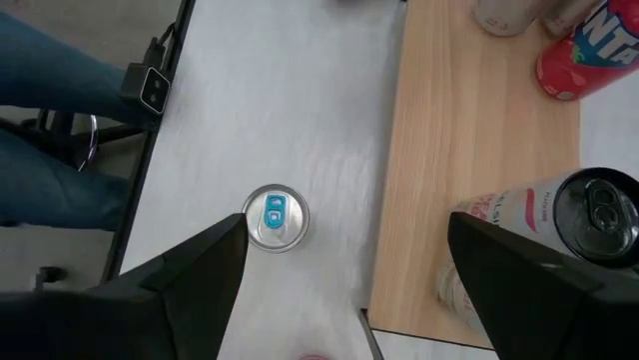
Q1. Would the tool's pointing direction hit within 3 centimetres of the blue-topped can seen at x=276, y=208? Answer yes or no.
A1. no

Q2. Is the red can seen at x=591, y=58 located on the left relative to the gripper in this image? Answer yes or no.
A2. no

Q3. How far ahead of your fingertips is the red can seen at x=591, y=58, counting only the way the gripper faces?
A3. approx. 7.9 inches

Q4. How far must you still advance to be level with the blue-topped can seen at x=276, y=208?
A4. approx. 4.9 inches

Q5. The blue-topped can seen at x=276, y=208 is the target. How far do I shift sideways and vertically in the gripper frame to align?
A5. left by 1.7 inches, down by 2.0 inches

